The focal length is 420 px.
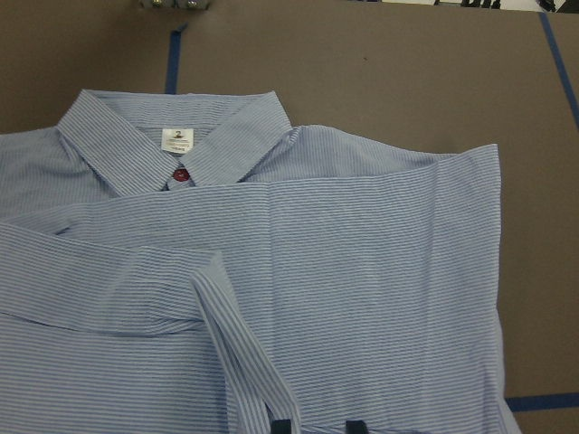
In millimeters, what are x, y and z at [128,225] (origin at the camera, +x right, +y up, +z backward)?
(-124, -5, -323)

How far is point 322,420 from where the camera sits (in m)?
0.284

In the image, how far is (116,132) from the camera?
351mm

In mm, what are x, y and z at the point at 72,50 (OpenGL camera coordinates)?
(-197, 154, -381)

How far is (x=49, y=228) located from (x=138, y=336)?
0.359 feet

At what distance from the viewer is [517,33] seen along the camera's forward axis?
45.5cm

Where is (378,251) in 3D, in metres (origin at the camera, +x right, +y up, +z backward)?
(0.071, -0.026, -0.339)

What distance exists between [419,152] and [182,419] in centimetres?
28.6

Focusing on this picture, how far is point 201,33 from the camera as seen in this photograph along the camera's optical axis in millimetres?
404

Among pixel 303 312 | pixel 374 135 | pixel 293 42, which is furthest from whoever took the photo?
pixel 293 42

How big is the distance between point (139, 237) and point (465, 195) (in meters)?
0.257

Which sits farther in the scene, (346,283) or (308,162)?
(308,162)

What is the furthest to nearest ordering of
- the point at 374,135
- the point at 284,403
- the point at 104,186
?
the point at 374,135 > the point at 104,186 > the point at 284,403

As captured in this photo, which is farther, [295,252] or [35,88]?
[35,88]

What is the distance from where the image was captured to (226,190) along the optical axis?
1.119ft

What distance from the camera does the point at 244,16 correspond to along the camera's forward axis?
0.419 metres

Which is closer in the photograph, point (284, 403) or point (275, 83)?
point (284, 403)

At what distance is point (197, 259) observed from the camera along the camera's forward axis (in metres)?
0.319

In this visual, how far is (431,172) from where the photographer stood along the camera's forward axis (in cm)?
35.5

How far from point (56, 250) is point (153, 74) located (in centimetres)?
17.7

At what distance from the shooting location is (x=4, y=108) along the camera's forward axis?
0.351 metres

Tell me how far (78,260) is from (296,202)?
0.171 m

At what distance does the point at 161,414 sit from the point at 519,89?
435mm
